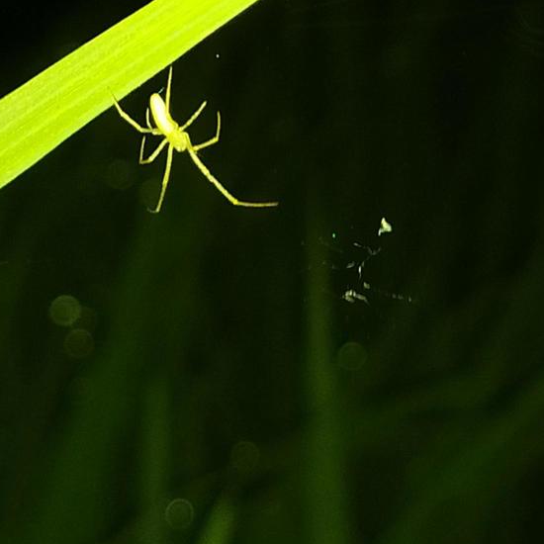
From where the camera sits, does the yellow spider @ column 178, row 143 lie nearer than pixel column 85, row 69? Answer yes or no.

no

Range to pixel column 97, row 223? In centimetres, please. Don't use digits.

fourteen centimetres

Pixel column 331, row 138 is how far from the yellow spider @ column 178, row 143? In centimetres, please. Don't use digits.

two centimetres

Are the camera and pixel column 396, row 44 more than 7 centimetres apart? Answer yes or no.

yes

Tell me the distance from the camera to pixel column 331, row 138. In centimetres, please. Don't use digits.

fifteen centimetres

Not the pixel distance, the real one: how far is pixel column 85, row 69 from pixel column 97, row 223? In centimetres, please. Don't use digits.

six centimetres

